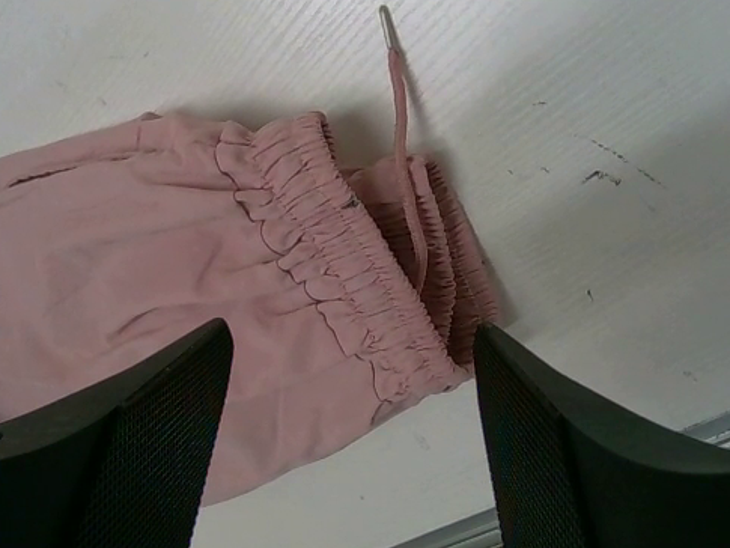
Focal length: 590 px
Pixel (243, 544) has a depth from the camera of 44 centimetres.
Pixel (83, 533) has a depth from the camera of 8 centimetres.
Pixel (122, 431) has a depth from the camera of 9 centimetres.
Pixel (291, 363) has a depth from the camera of 28 centimetres.
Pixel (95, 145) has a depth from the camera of 30 centimetres.
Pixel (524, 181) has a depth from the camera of 26 centimetres.
